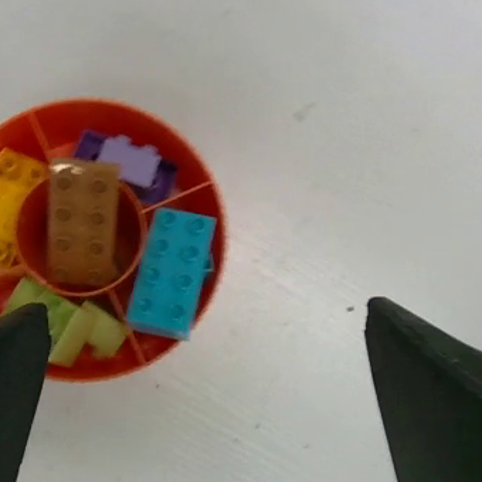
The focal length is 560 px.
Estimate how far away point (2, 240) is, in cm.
29.7
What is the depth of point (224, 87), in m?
0.41
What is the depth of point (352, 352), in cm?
40.0
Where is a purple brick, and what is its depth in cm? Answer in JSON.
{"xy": [136, 162], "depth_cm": 30.9}
